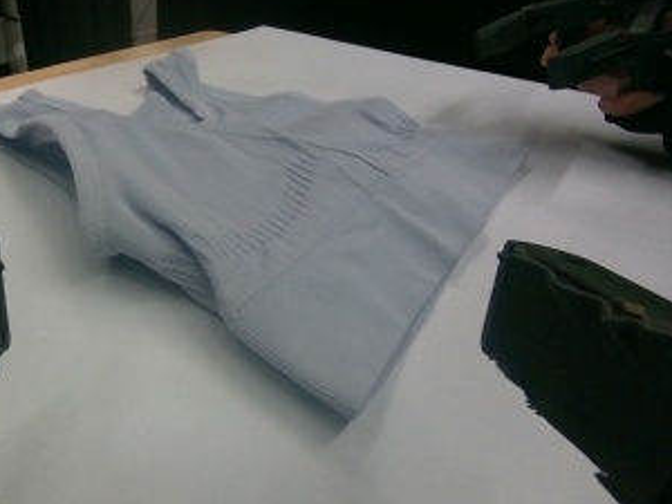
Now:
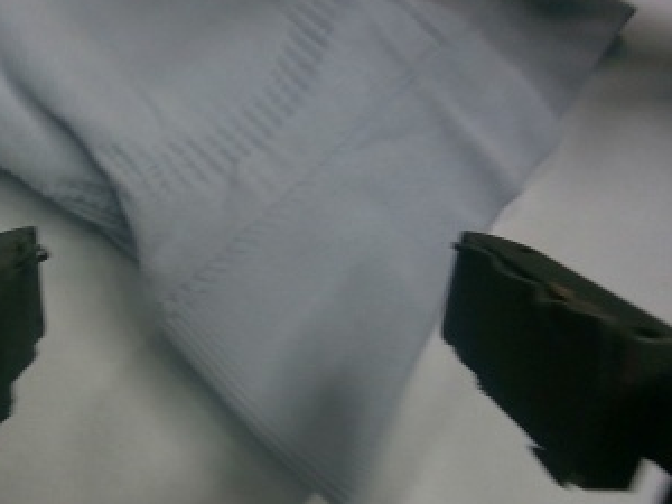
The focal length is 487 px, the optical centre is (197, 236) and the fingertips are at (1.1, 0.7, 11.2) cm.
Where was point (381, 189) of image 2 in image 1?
[359, 258]
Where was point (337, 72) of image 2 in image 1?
[320, 195]
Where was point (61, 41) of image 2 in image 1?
[157, 187]
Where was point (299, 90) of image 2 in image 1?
[298, 206]
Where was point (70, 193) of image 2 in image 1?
[169, 266]
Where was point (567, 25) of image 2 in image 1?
[482, 162]
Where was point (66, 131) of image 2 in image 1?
[166, 230]
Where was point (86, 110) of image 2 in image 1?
[177, 218]
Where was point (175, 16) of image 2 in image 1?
[218, 172]
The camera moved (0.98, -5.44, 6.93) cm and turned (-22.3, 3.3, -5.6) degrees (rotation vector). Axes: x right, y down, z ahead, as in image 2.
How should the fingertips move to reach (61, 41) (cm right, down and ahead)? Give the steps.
Same point in image 1: (157, 187)
Lens distortion: small
With the camera's turn undone = (157, 187) rotated by (22.3, -3.3, 5.6) degrees = (137, -30)
Shift in x = 137 - 61 = 76 px
Pixels from centre = 137 - 197 = -60 px
Depth = (focal length * move right - pixels from centre * move ahead) / shift = (487 * 0.98 - (-60) * 6.93) / 76 = (477.26 - (-415.8)) / 76 = 893.06 / 76 = 11.8 cm
Right of the camera = (x - centre x) * depth / focal length = (61 - 197) * 11.8 / 487 = -3.3 cm
Down from the camera = (y - centre y) * depth / focal length = (41 - 236) * 11.8 / 487 = -4.7 cm
From the fingertips = (right, down, depth) - fingertips = (-3.3, -4.7, 11.8) - (1.1, 0.7, 11.2) = (-4.4, -5.4, 0.6) cm
Between the fingers? no
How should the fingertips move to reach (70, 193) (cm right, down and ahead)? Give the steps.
Same point in image 1: (169, 266)
Lens distortion: small
With the camera's turn undone = (169, 266) rotated by (22.3, -3.3, 5.6) degrees = (145, 66)
Shift in y = 66 - 193 = -127 px
Pixels from centre = 66 - 236 = -170 px
Depth = (focal length * move down - pixels from centre * move ahead) / shift = (487 * (-5.44) - (-170) * 6.93) / (-127) = (-2649.28 - (-1178.1)) / (-127) = -1471.18 / (-127) = 11.6 cm
Right of the camera = (x - centre x) * depth / focal length = (70 - 197) * 11.6 / 487 = -3.0 cm
Down from the camera = (y - centre y) * depth / focal length = (193 - 236) * 11.6 / 487 = -1.0 cm
From the fingertips = (right, down, depth) - fingertips = (-3.0, -1.0, 11.6) - (1.1, 0.7, 11.2) = (-4.1, -1.7, 0.4) cm
Between the fingers? maybe
